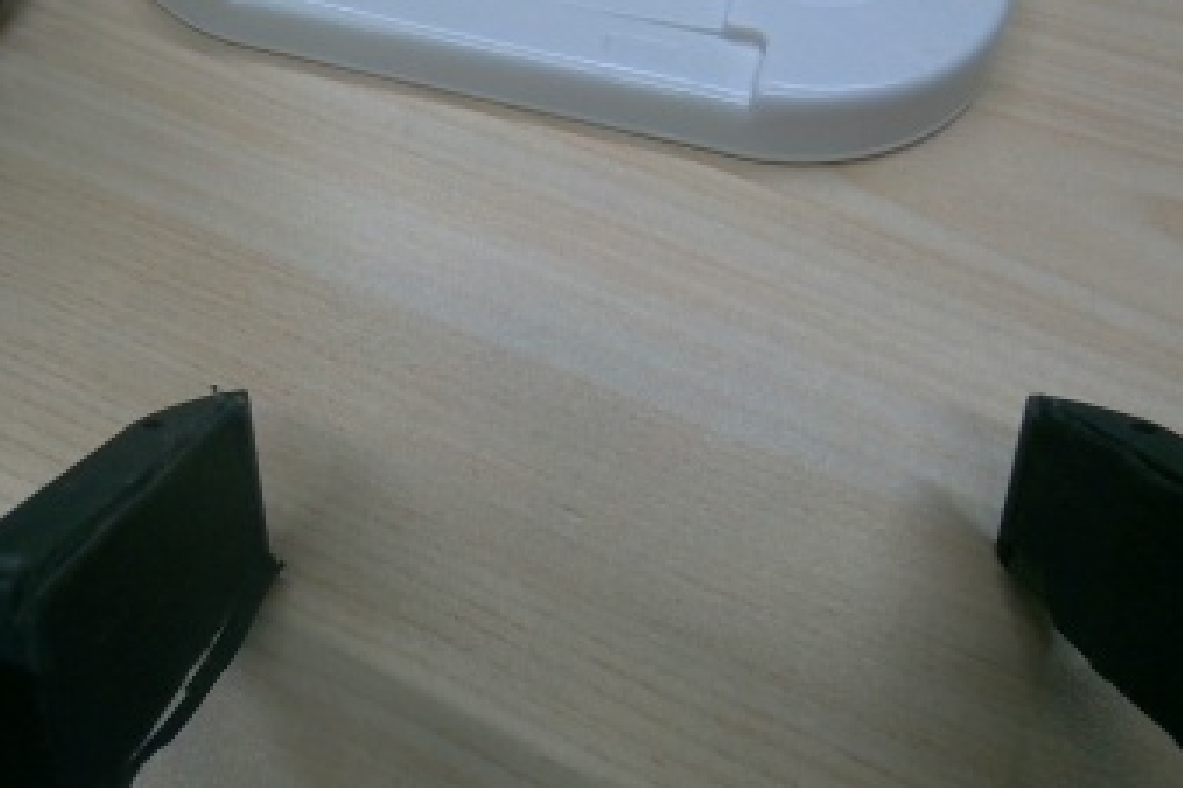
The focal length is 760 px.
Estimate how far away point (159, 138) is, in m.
0.129
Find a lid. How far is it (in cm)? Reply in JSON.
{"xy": [593, 29], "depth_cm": 12.5}
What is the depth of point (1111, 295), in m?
0.113
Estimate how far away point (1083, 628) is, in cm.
7.5
